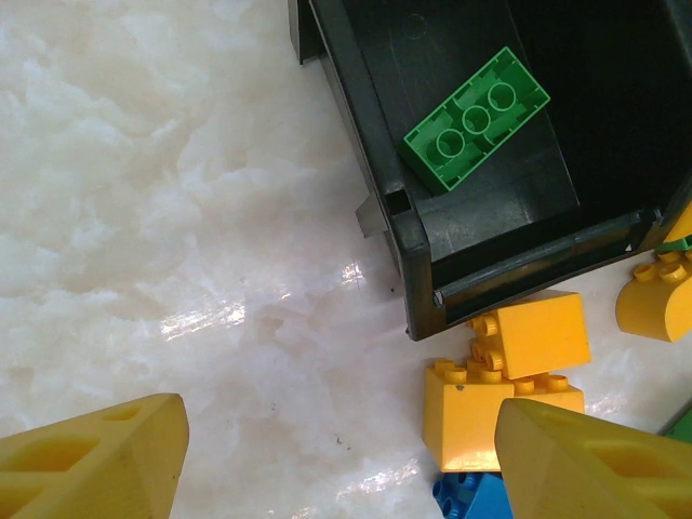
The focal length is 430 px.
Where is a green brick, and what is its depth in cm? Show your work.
Position in the image: (477, 119)
Opposite edges: (417, 173), (529, 72)
Apparent size = √((529 - 417)² + (173 - 72)²) = 151 px
Actual size ≈ 6.5 cm
Depth = focal length · actual size / apparent size = 430 · 6.5 / 151 = 18.5 cm
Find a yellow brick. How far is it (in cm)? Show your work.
Position in the image: (534, 335)
Opposite edges: (471, 347), (584, 323)
Apparent size = √((584 - 471)² + (347 - 323)²) = 116 px
Actual size ≈ 5.1 cm
Depth = focal length · actual size / apparent size = 430 · 5.1 / 116 = 18.9 cm
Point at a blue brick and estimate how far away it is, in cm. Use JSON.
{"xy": [465, 494], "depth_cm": 19.0}
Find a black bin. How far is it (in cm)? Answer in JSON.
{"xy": [587, 188], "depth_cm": 20.6}
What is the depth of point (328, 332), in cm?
21.2
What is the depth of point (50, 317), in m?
0.20
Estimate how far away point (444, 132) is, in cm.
18.9
